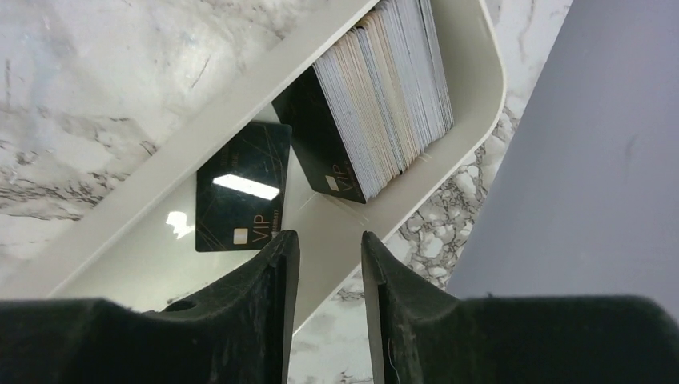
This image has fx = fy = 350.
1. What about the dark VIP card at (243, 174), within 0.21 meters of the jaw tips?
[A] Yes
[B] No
A
